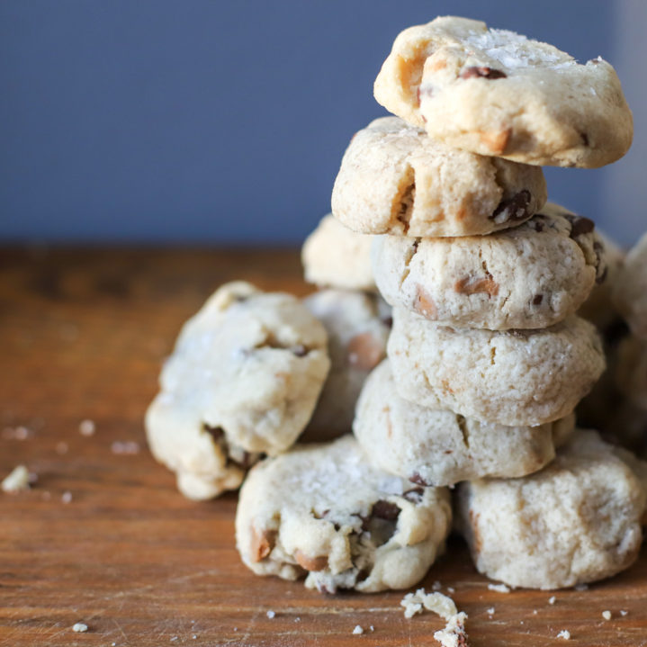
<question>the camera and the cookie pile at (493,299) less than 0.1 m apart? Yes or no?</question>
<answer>No</answer>
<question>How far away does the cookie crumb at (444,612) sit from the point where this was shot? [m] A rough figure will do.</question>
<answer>0.29 m</answer>
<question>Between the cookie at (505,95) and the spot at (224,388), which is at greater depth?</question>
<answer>The spot at (224,388)</answer>
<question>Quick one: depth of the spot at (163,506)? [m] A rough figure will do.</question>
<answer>0.33 m</answer>
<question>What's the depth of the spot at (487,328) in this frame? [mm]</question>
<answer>284 mm</answer>
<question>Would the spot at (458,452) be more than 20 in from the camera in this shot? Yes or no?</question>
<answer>No</answer>
